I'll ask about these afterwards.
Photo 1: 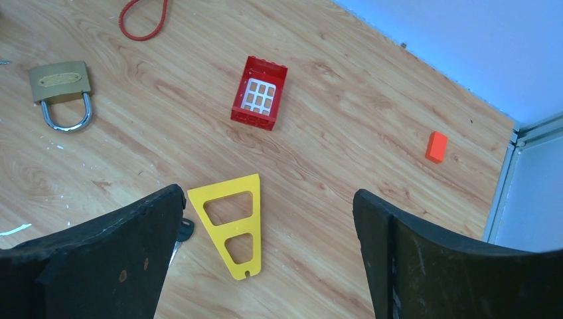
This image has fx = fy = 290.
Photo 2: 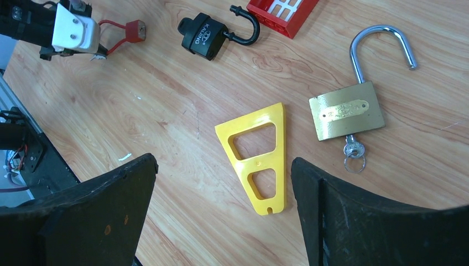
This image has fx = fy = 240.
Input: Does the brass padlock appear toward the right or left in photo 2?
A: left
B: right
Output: B
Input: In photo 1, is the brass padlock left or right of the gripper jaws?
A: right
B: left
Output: B
